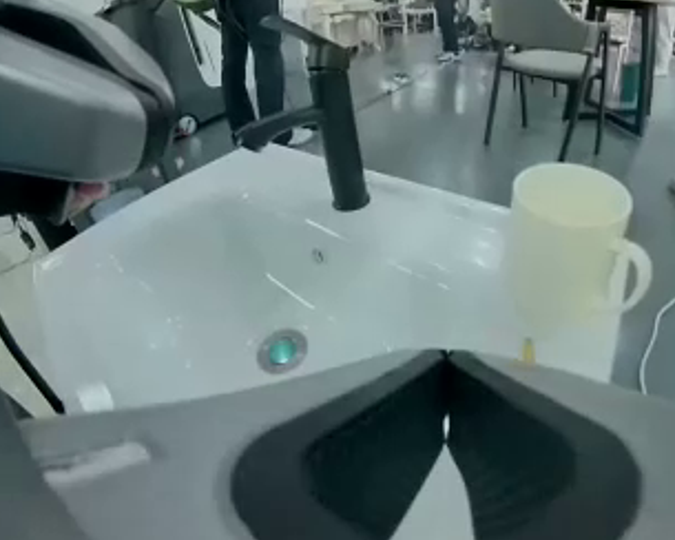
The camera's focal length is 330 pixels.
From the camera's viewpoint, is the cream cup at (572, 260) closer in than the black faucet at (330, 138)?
yep

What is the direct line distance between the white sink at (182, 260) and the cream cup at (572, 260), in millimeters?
444 millimeters

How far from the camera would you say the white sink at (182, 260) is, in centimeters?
45.4 centimeters

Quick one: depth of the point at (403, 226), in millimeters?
347 millimeters

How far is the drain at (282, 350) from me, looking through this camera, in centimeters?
40.8 centimeters

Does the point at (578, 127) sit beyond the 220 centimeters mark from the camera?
nope

